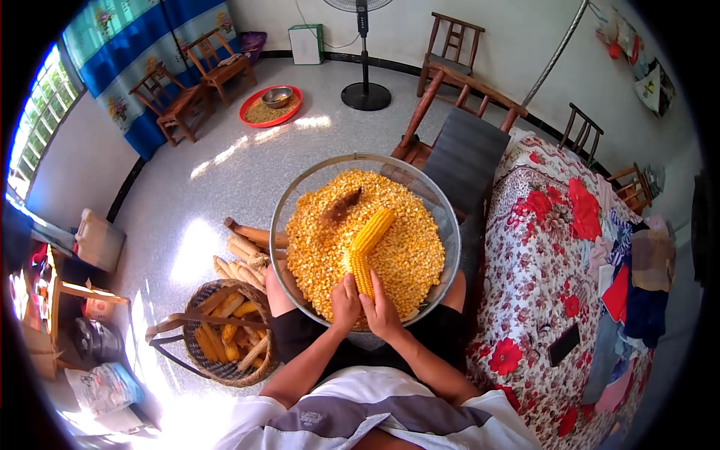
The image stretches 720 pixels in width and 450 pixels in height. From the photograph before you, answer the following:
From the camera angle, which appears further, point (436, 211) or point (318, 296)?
point (436, 211)

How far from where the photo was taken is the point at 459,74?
640 millimetres

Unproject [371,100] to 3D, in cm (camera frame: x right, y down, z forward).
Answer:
(9.2, -89.7, 145.6)

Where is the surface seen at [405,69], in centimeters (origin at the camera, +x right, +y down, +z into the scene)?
(42.5, -140.5, 168.5)

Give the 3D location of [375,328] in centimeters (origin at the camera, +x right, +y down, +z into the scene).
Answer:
(3.6, 21.3, 45.2)

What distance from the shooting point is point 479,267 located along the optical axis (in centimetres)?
83.7

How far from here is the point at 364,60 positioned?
119.5 cm

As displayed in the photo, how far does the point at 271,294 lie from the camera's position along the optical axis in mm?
571

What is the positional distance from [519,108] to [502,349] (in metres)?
0.788

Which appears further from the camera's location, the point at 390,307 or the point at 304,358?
the point at 390,307

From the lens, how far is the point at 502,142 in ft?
2.266

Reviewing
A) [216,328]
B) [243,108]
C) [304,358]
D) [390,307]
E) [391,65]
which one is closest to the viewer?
[304,358]

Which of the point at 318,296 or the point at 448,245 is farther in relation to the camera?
the point at 448,245

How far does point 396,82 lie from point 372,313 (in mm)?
1835

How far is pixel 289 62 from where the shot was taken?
1.818 metres

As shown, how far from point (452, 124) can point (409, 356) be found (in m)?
0.778

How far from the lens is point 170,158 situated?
1248 mm

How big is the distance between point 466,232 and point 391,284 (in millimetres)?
762

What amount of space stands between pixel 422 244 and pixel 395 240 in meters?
0.082

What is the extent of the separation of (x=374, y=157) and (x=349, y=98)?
1.059m

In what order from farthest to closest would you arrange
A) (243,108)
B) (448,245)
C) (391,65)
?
1. (391,65)
2. (243,108)
3. (448,245)

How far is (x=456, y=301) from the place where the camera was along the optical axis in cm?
55.3

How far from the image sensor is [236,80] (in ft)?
4.971
